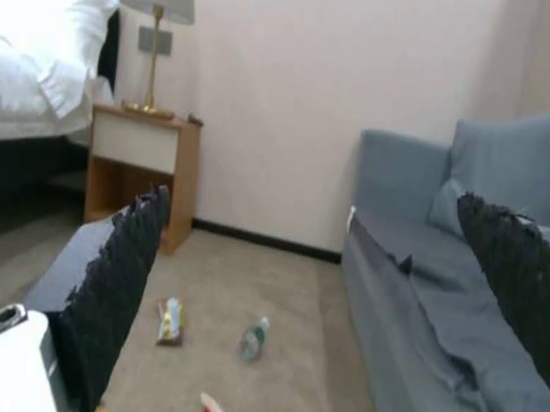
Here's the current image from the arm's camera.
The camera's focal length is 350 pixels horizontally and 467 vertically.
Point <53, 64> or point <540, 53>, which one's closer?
I'd say point <53, 64>.
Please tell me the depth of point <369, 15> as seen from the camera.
Close to 5.7 feet.
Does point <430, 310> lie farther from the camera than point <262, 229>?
No
